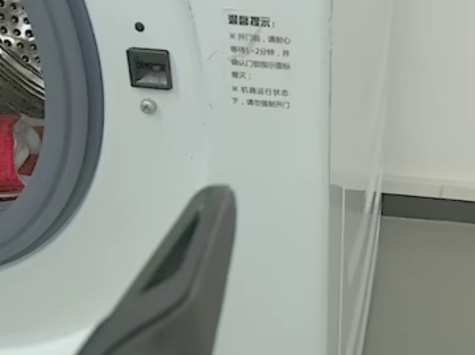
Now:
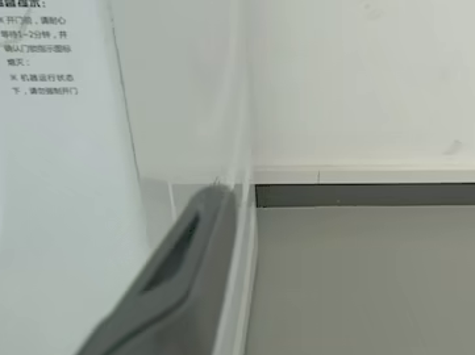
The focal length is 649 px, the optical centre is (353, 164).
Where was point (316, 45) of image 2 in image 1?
[454, 61]
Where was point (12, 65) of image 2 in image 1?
[235, 77]
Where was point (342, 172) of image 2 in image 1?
[466, 189]
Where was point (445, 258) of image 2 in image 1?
out of view
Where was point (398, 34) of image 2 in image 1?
out of view
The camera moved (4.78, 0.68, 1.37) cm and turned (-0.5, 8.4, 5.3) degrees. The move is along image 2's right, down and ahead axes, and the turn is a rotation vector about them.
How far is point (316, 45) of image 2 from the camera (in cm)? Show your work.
Same point in image 1: (454, 61)
Lens distortion: small
Without the rotation = (454, 61) rotated by (0.5, -8.4, -5.3) degrees = (348, 52)
Shift in x = 348 - 316 = 32 px
Pixels from centre = 348 - 353 = -5 px
Depth = (focal length · move right - pixels from centre · move ahead) / shift = (649 · 4.78 - (-5) · 1.37) / 32 = (3102.22 - (-6.85)) / 32 = 3109.07 / 32 = 97.2 cm
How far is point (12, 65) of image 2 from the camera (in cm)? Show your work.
Same point in image 1: (235, 77)
Lens distortion: small
Without the rotation = (235, 77) rotated by (0.5, -8.4, -5.3) degrees = (125, 84)
Shift in x = 125 - 12 = 113 px
Pixels from centre = 125 - 353 = -228 px
Depth = (focal length · move right - pixels from centre · move ahead) / shift = (649 · 4.78 - (-228) · 1.37) / 113 = (3102.22 - (-312.36)) / 113 = 3414.58 / 113 = 30.2 cm
